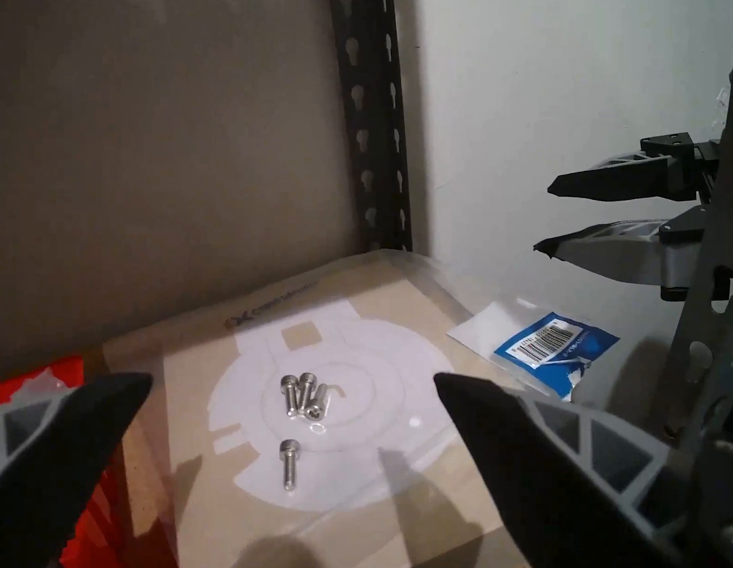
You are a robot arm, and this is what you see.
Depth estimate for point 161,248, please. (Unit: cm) 37.5
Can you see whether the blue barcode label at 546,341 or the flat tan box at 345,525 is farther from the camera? blue barcode label
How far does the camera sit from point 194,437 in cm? 22.3
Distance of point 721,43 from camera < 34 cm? no
